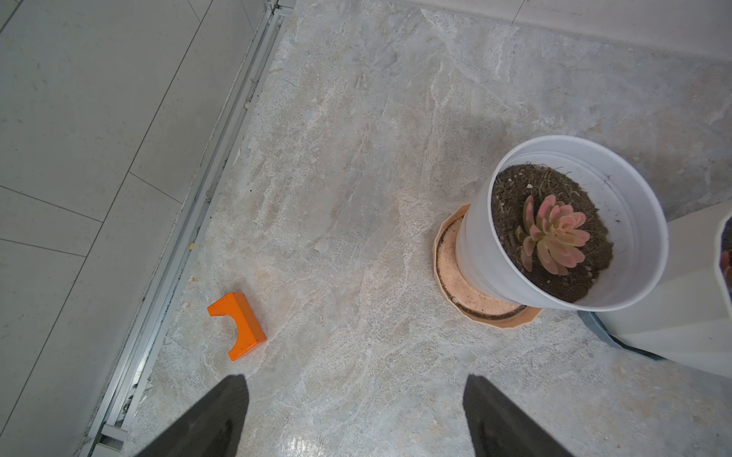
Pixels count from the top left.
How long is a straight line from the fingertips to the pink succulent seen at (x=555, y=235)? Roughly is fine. 21 centimeters
